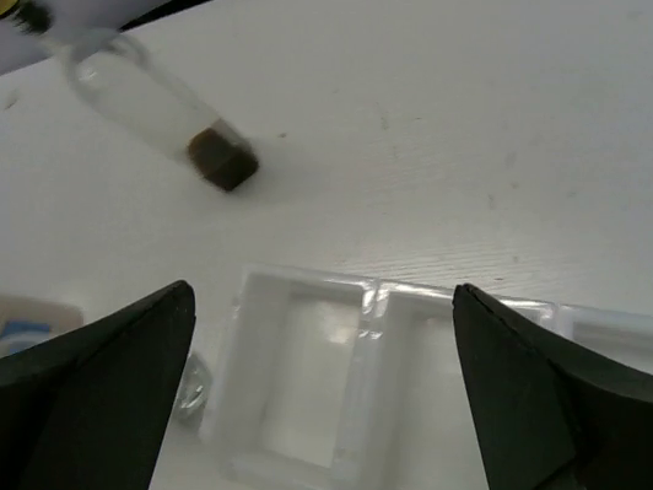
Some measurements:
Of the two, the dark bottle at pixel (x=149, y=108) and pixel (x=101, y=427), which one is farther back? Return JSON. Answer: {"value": "dark bottle at pixel (x=149, y=108)"}
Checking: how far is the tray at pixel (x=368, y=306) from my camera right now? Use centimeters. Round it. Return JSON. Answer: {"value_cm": 35}
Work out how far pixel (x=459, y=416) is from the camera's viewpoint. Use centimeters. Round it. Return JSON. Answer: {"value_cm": 38}
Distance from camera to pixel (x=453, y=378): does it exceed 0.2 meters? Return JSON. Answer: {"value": true}
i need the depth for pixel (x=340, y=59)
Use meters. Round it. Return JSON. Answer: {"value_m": 0.51}
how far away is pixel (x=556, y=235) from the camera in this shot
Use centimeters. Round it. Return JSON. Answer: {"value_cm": 39}
